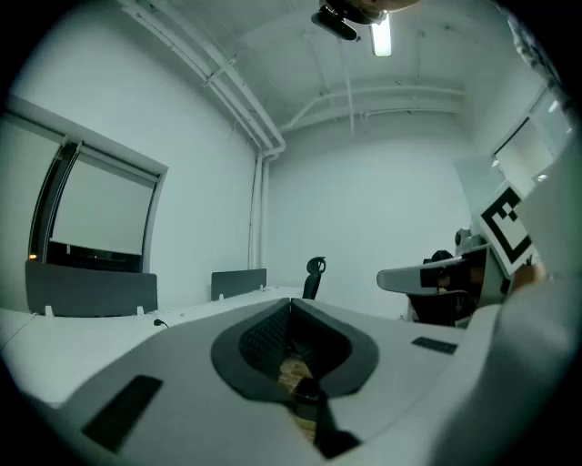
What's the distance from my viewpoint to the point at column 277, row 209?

Approximately 2.063 m.

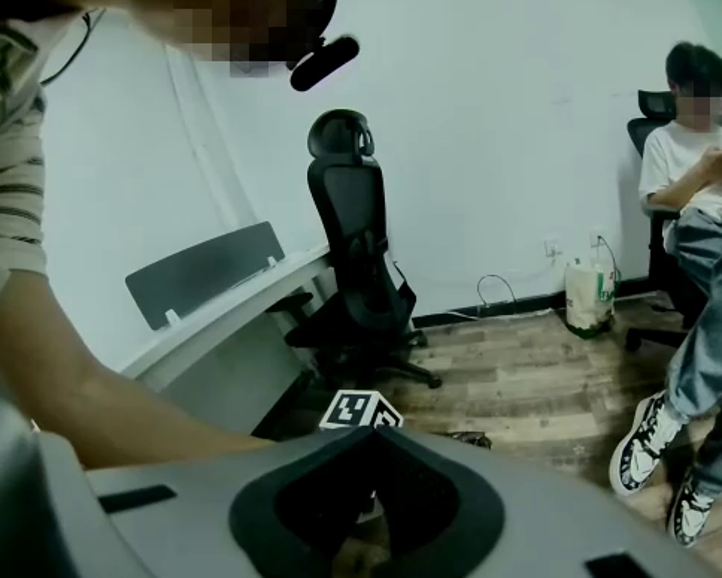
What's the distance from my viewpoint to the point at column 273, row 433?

Approximately 1.055 m.

